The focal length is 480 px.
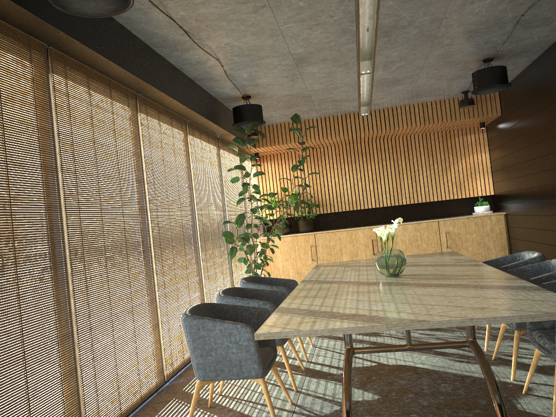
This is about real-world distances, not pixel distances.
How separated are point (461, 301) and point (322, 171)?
757 cm

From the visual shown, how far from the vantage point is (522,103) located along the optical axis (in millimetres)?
7679

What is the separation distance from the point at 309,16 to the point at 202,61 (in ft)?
4.91

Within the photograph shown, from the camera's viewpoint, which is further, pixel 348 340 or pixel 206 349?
pixel 206 349

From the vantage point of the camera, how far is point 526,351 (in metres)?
4.83

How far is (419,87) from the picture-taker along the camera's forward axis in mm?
7890

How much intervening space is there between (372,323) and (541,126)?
5.73m

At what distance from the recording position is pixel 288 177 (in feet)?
34.8

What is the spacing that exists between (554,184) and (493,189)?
3.13 metres

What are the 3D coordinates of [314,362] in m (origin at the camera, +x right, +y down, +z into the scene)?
(0.40, 1.67, 5.23)

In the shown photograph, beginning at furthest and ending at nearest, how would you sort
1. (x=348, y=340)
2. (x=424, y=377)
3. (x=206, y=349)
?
1. (x=424, y=377)
2. (x=206, y=349)
3. (x=348, y=340)

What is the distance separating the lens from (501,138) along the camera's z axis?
8.95 m

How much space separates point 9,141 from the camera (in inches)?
123

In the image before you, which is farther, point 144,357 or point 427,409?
point 144,357

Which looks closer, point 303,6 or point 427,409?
point 427,409

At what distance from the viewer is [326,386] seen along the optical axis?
4.43m

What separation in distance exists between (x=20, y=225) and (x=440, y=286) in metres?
3.01

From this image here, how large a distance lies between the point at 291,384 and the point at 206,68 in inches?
146

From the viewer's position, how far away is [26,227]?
319 cm

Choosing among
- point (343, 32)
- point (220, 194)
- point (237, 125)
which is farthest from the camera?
point (220, 194)

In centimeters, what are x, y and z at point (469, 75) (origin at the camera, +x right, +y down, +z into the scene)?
(297, -206, 748)

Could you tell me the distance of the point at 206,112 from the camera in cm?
661

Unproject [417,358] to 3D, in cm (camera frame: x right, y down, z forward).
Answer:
(144, 155, 499)
